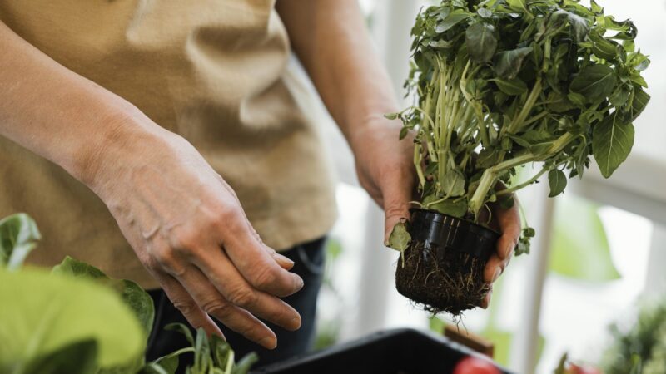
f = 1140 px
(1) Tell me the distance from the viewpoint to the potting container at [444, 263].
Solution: Estimated at 32.2 inches.
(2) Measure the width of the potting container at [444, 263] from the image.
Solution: That'd be about 2.8 inches.
